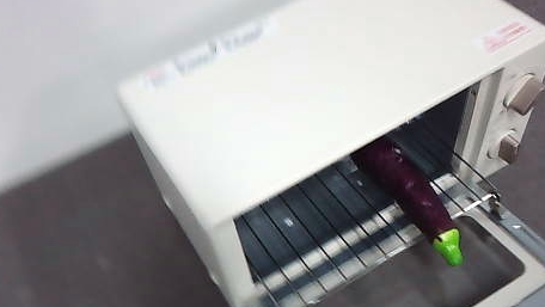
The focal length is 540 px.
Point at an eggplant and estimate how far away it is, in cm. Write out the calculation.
Pixel: (383, 163)
Edge pixels: (404, 210), (430, 186)
Size in pixels = sqrt((430 - 404)^2 + (210 - 186)^2) = 35 px
Physical size: about 3.3 cm
Depth = focal length * physical size / size in pixels = 540 * 3.3 / 35 = 50.9 cm
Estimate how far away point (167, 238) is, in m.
0.666
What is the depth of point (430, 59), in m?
0.483
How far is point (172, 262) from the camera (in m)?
0.646
